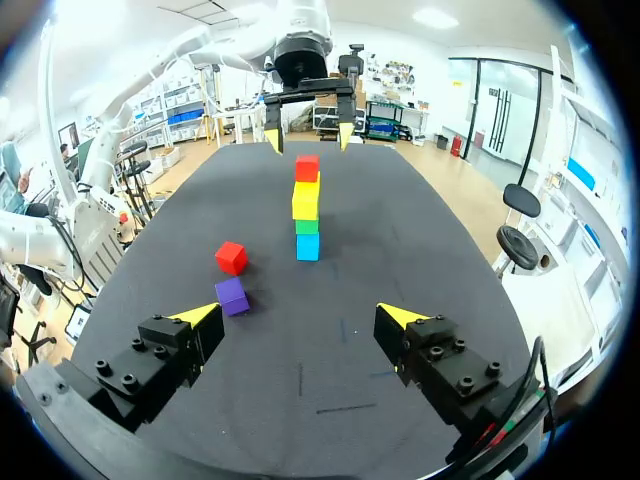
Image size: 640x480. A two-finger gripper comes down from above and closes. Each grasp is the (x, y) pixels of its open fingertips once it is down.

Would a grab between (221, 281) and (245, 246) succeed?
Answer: Yes

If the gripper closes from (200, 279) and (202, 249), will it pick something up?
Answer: No

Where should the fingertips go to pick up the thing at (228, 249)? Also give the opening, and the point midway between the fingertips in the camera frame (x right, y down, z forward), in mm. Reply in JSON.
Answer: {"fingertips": [[214, 258], [252, 269]], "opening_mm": 65, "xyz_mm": [-102, 43, 278]}

